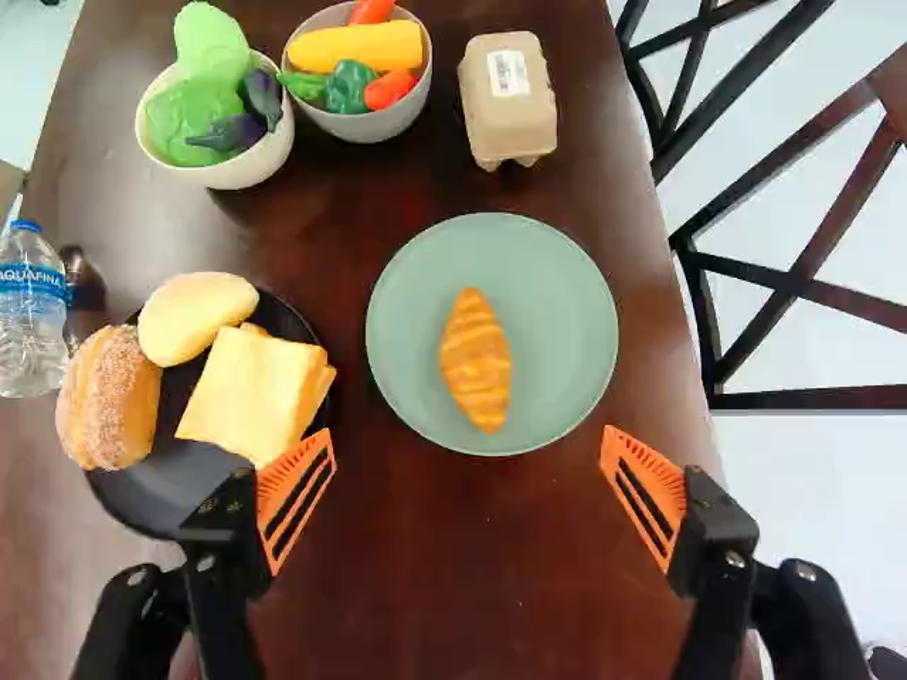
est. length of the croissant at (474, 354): 13.9 cm
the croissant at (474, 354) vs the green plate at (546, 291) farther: the green plate
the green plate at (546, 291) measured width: 25.4 cm
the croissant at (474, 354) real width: 6.5 cm
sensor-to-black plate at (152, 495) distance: 32.6 cm
